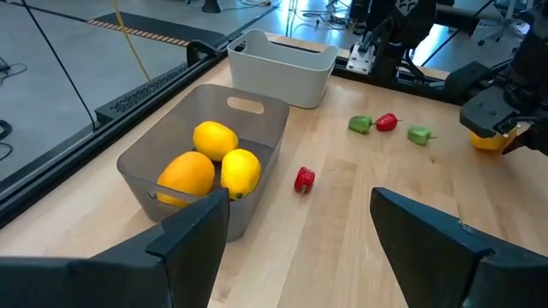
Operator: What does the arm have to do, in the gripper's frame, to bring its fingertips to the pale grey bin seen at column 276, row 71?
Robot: 1 cm left, then 3 cm up, then 41 cm forward
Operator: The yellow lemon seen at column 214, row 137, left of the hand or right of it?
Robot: left
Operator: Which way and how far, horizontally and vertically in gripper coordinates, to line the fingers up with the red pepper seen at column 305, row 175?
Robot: 3 cm right, then 9 cm down
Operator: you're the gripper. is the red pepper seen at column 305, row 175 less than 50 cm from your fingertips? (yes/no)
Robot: yes
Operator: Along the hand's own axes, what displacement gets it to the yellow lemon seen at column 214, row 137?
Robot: 9 cm left, then 4 cm down, then 25 cm forward
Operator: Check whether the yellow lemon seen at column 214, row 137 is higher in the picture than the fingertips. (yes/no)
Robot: yes
